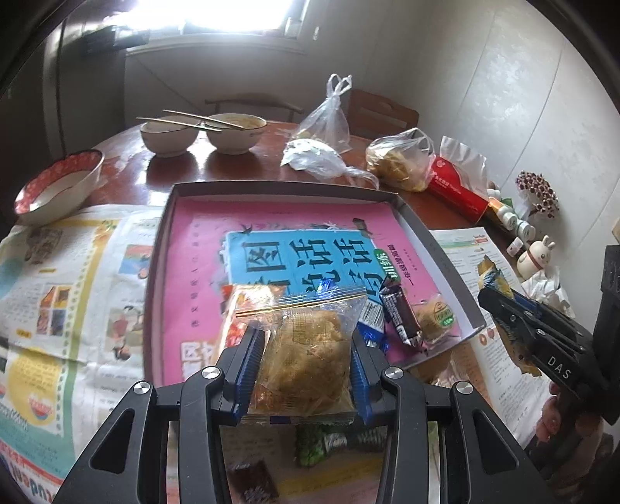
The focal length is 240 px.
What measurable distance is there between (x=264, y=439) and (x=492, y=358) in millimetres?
278

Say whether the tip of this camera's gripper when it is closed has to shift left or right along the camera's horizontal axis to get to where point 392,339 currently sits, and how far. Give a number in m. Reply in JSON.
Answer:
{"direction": "right", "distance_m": 0.076}

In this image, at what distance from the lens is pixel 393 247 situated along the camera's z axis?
28.2 centimetres

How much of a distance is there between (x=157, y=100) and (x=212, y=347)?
4.144 ft

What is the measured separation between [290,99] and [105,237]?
1.169 m

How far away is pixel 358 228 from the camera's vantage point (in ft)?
0.951

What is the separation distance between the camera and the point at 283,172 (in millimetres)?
376

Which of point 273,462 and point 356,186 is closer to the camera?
point 273,462

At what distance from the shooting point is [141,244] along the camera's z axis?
0.207 m

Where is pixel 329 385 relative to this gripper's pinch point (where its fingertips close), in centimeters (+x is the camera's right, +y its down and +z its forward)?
(1.0, 1.6, -3.9)

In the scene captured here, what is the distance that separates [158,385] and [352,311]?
12.7cm

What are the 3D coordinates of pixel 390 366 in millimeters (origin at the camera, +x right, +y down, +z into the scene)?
(32, 38, 80)

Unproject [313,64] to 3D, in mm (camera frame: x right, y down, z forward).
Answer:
(40, -1015, 891)

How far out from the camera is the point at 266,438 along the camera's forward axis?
0.131 metres

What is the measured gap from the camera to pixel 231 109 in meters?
0.966

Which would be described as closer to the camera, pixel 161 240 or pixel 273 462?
pixel 273 462

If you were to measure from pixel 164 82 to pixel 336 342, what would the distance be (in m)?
1.311

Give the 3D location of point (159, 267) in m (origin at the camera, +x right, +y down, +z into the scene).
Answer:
(-0.119, 0.002, 0.170)

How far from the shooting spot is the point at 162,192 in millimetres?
272

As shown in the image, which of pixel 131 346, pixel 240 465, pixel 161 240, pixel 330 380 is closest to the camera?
pixel 330 380

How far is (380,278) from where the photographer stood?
244mm

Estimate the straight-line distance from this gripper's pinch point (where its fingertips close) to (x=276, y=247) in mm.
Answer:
123

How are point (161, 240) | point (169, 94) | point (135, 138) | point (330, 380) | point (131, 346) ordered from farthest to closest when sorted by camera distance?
point (169, 94) → point (135, 138) → point (161, 240) → point (131, 346) → point (330, 380)

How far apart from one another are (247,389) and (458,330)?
22.0 centimetres

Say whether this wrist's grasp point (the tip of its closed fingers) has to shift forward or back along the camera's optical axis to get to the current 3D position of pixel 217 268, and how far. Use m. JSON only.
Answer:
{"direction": "forward", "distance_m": 0.073}

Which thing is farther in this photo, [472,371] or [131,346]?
[472,371]

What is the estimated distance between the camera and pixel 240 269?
0.685 ft
